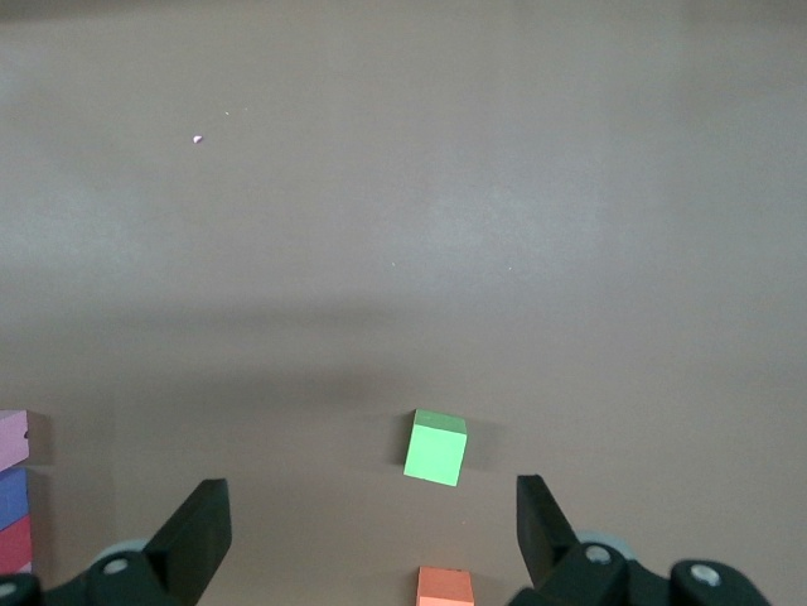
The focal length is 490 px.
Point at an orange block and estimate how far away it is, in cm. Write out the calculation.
Location: (441, 586)
Endpoints: (418, 586), (470, 586)
Apparent size = 470 - 418 = 52 px
Actual size ≈ 6.4 cm
Depth = focal length × actual size / apparent size = 490 × 6.4 / 52 = 60.3 cm
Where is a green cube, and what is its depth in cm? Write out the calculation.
Location: (438, 438)
Endpoints: (430, 479), (443, 414)
Apparent size = √((443 - 430)² + (479 - 414)²) = 66 px
Actual size ≈ 7.5 cm
Depth = focal length × actual size / apparent size = 490 × 7.5 / 66 = 55.7 cm
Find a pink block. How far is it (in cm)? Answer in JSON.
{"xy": [13, 419], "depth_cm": 57.8}
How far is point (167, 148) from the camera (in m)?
0.567
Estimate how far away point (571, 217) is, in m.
0.567
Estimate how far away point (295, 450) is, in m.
0.595
